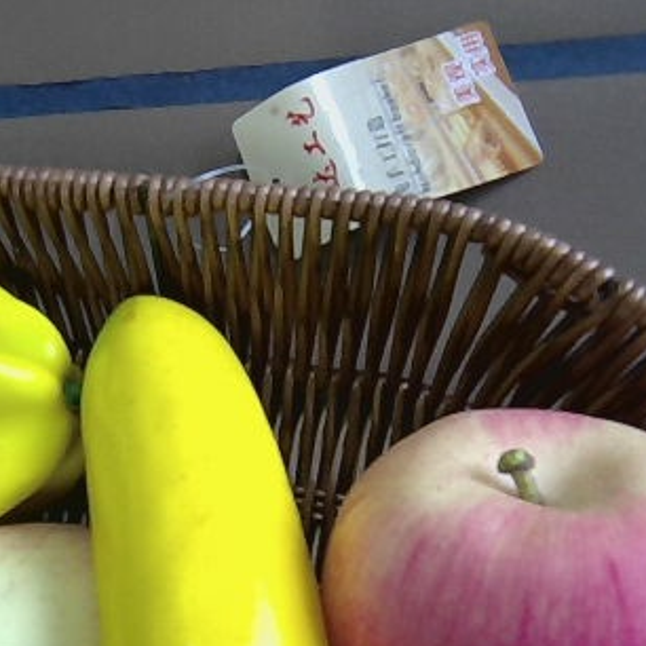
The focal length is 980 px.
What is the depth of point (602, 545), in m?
0.159
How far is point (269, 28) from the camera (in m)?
0.270
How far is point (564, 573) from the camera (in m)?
0.157
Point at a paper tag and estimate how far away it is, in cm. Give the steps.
Pixel: (425, 117)
Edges: (250, 175), (514, 91)
Size in pixels = sqrt((514 - 250)^2 + (175 - 91)^2) = 277 px
Actual size: about 7.1 cm
Depth = focal length * actual size / size in pixels = 980 * 7.1 / 277 = 25.1 cm
